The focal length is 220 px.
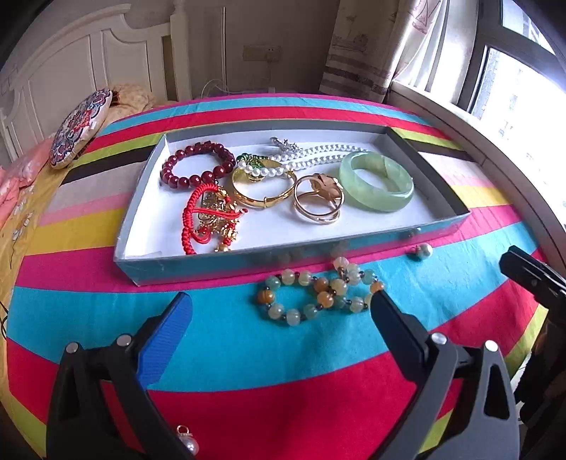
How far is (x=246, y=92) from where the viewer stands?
880 mm

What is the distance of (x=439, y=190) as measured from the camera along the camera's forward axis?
191 mm

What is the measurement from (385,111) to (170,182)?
48.2cm

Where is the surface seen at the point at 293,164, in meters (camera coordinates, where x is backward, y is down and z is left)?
(-0.200, -0.066, -0.011)

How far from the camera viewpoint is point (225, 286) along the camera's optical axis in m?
0.135

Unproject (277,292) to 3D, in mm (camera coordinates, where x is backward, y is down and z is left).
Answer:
(-134, 37, 3)

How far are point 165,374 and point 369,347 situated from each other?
124 millimetres

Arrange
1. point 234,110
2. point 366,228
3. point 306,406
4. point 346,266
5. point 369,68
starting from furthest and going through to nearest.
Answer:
point 369,68, point 234,110, point 366,228, point 346,266, point 306,406

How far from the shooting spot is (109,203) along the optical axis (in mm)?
177

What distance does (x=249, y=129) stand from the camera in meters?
0.229

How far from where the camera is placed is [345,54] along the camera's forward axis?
1.988 ft

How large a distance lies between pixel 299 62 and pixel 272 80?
0.171 meters

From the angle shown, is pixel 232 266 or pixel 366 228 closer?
pixel 232 266

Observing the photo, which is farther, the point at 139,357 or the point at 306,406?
the point at 306,406

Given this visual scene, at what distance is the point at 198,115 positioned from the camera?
12.54 inches

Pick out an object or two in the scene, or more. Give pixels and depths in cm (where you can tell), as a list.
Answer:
- striped blanket (226,339): 11.3 cm
- agate bead bracelet (318,295)
- gray tray (293,256): 13.0 cm

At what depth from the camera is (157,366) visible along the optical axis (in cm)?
6.6

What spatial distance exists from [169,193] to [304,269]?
140 millimetres
